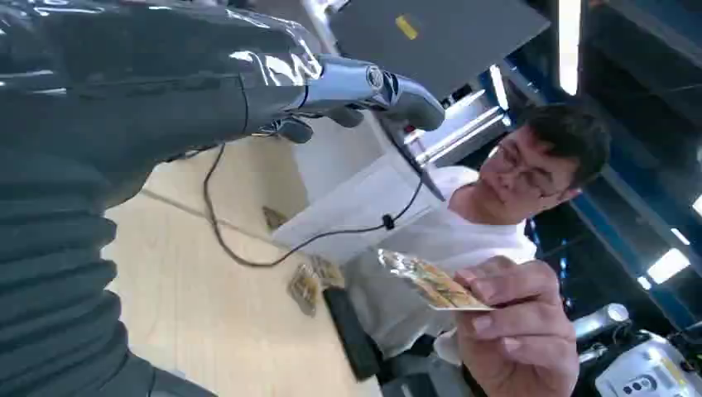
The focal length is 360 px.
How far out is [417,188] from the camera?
570 millimetres

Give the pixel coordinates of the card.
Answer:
(431, 282)
